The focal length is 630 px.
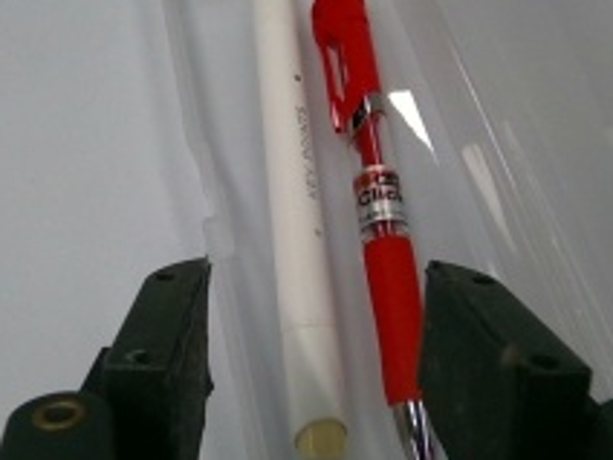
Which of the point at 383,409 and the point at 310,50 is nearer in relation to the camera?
the point at 383,409

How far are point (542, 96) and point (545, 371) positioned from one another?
0.127m

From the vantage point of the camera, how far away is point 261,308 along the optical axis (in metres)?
0.154

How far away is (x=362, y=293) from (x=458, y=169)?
0.143 feet

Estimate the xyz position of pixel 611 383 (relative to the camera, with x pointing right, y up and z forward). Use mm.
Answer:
(67, -34, 143)

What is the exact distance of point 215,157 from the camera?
0.174m

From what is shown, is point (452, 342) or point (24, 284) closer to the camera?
point (452, 342)

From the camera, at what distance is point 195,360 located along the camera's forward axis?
84 mm

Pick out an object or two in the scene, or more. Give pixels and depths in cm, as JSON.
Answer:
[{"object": "white pen", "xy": [287, 146], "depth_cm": 16.3}]

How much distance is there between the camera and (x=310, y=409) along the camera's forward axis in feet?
0.431

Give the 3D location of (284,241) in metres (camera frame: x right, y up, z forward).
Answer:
(-0.005, -0.003, 0.151)

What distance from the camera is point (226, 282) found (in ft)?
0.516

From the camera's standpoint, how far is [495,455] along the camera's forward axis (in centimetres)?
7.5

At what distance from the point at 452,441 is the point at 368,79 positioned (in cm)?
10.8

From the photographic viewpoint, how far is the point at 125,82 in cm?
18.9

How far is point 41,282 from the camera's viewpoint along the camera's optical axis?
15.9 centimetres

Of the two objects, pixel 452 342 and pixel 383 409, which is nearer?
pixel 452 342
